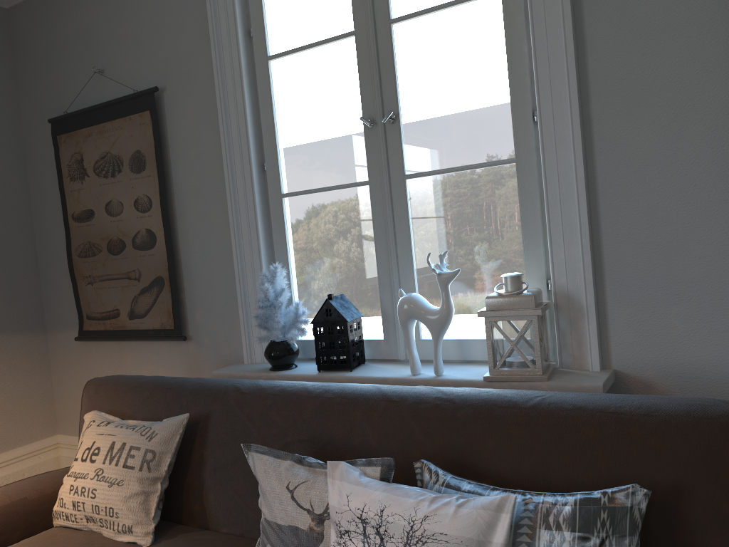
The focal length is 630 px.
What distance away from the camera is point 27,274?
336 centimetres

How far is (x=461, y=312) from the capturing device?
2233 mm

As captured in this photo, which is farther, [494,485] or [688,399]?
[494,485]

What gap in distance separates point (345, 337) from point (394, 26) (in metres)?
1.13

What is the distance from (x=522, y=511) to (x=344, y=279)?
1317 mm

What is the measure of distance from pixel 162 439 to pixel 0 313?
182 centimetres

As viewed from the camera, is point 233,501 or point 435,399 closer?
point 435,399

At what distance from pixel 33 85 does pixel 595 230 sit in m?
2.91

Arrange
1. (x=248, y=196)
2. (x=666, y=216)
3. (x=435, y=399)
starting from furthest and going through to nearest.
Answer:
(x=248, y=196) → (x=666, y=216) → (x=435, y=399)

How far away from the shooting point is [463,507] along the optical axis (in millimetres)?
1290

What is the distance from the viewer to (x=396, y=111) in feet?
7.50

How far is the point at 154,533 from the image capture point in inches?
73.3

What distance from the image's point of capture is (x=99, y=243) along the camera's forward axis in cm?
307

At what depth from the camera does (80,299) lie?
320 centimetres

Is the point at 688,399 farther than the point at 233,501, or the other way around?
the point at 233,501

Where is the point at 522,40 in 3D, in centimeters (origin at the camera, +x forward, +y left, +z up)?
(204, -51, 74)

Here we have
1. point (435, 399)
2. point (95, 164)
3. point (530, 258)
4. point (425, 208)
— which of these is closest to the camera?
point (435, 399)

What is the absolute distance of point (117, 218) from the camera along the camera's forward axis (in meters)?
2.99

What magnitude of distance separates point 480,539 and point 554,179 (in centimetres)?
115

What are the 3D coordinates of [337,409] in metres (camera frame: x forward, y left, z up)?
(1.76, 0.07, -0.39)

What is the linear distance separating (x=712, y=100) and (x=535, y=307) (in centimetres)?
75

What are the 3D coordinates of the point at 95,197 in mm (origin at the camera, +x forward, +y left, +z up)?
(3063, 1307, 348)

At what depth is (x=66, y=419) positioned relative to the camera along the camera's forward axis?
3.41 meters
